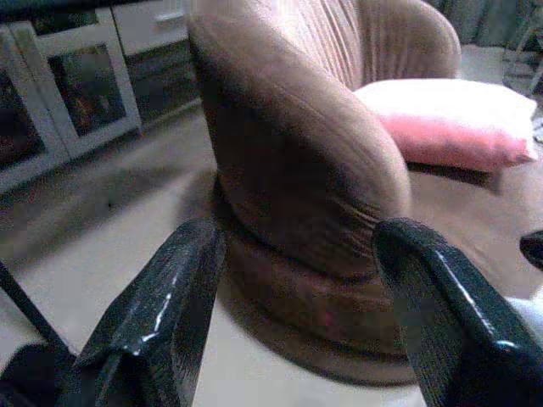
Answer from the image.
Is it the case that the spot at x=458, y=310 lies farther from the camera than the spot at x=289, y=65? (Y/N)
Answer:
N
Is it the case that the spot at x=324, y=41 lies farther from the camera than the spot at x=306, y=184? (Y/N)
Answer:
Y
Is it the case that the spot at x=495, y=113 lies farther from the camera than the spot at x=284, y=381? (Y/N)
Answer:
N
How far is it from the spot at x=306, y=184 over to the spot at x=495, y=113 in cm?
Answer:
The distance of the spot at x=306, y=184 from the spot at x=495, y=113 is about 41.6 centimetres.
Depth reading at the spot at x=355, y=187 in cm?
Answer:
The camera depth at the spot at x=355, y=187 is 43.0 centimetres.
